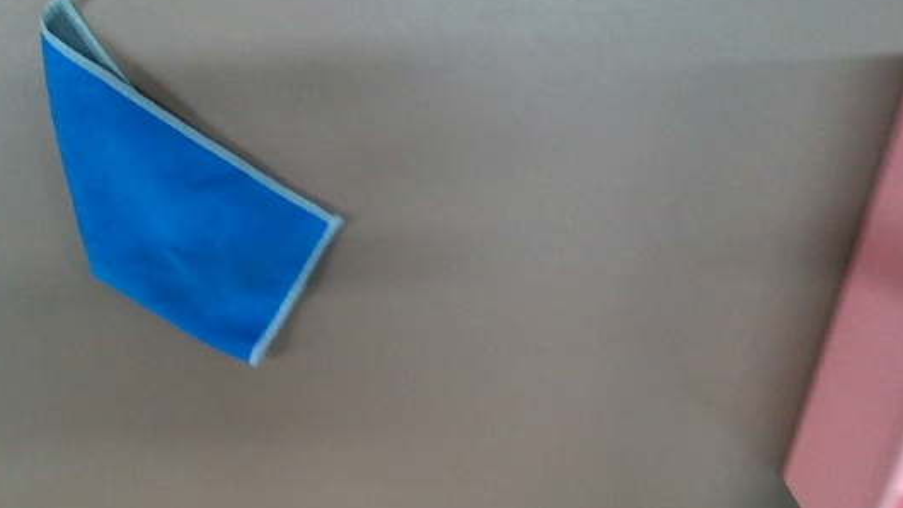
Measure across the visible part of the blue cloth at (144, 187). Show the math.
Actual size: about 19.5 cm
Edge pixels: (51, 111), (291, 308)
Apparent size = sqrt((291 - 51)^2 + (308 - 111)^2) = 310 px
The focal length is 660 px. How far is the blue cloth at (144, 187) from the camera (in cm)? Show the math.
Distance from the camera = focal length * actual size / apparent size = 660 * 19.5 / 310 = 41.5 cm
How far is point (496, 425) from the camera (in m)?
0.482
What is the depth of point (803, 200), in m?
0.404
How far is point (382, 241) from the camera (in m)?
0.436
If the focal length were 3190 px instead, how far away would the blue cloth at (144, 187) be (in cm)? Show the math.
Distance from the camera = focal length * actual size / apparent size = 3190 * 19.5 / 310 = 200.7 cm
